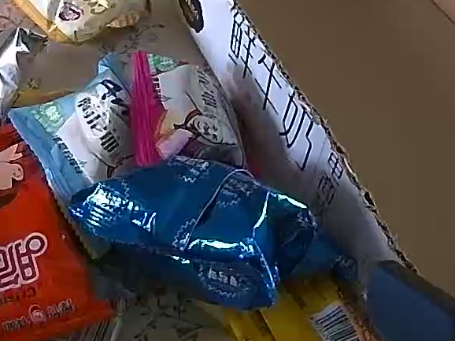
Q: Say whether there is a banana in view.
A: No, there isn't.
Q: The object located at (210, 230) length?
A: Approx. 9.1cm
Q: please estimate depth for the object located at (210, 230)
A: Approx. 20.5cm
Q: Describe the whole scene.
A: Several colourful snack packets lie in a pile on a patterned surface. A cardboard carton with a white printed side and dark Chinese characters runs along the right of the pile. A dark blue and black object, possibly part of the gripper, pokes in at the lower right corner.
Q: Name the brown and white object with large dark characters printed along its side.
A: A cardboard box
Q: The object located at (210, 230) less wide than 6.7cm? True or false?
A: True
